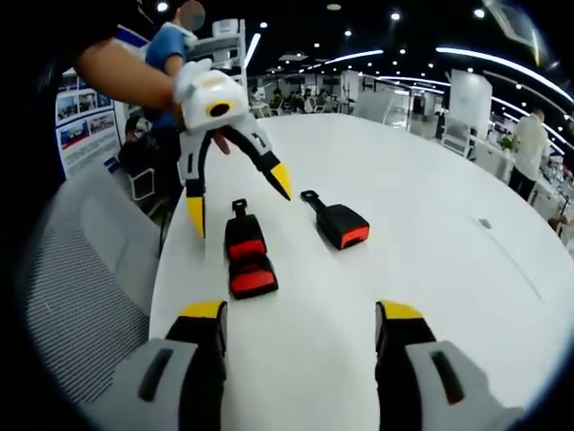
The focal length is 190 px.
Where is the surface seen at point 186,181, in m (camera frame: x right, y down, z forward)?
(-0.130, -0.045, 0.199)

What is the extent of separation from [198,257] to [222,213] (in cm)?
10.6

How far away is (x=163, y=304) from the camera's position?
17.5 cm

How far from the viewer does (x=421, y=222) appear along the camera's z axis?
0.28 m

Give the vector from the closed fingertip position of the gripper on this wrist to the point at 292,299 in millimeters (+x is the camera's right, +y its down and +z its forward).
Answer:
(-6, 24, 65)

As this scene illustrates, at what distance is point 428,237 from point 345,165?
0.30m

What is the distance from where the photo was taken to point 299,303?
185 millimetres

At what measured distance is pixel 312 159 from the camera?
1.705 feet

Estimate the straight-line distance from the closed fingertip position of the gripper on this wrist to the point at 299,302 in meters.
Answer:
0.07

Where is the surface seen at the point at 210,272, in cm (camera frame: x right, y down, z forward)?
(-10.9, 6.9, 22.0)

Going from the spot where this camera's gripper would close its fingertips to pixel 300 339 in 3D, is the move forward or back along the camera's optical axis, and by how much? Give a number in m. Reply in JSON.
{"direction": "forward", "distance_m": 0.028}

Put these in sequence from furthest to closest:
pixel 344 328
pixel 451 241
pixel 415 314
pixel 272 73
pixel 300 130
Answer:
1. pixel 272 73
2. pixel 300 130
3. pixel 451 241
4. pixel 344 328
5. pixel 415 314

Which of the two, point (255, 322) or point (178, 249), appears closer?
point (255, 322)

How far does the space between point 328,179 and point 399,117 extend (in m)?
6.26

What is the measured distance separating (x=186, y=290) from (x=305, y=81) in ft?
22.73

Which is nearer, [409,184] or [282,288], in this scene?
[282,288]

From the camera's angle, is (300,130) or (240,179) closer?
(240,179)

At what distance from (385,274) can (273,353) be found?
15.6 cm

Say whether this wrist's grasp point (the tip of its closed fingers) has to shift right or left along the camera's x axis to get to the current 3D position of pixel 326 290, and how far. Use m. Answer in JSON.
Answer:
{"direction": "right", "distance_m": 0.031}

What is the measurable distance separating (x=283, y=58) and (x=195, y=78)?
273.42 inches

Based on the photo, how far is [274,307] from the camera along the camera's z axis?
0.18m

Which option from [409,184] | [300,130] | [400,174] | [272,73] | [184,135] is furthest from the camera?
[272,73]

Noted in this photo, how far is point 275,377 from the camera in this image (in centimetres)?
12.2

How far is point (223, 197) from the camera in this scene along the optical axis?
37.2 centimetres

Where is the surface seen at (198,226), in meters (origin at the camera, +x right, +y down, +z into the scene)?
(-0.115, 0.009, 0.205)

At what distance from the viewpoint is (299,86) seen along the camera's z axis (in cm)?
529.3

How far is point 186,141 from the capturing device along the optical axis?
0.627 feet
